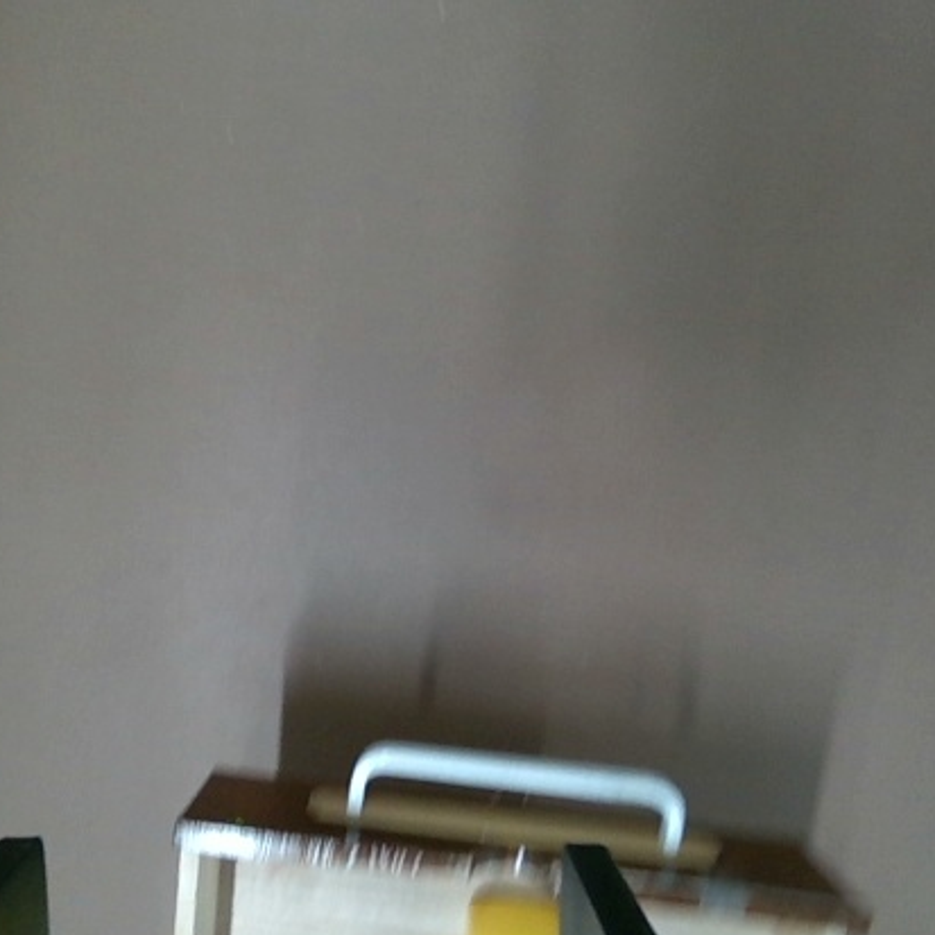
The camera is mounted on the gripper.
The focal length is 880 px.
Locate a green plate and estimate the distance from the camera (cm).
I don't see the green plate anywhere in the frame.
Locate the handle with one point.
<521, 784>
